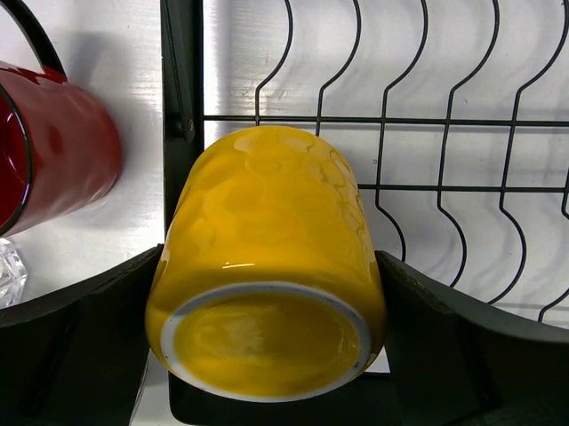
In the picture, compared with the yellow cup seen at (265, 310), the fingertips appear higher.
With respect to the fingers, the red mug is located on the left.
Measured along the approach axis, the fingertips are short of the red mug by 5.1 cm.
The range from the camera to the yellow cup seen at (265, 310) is 9.8 cm.
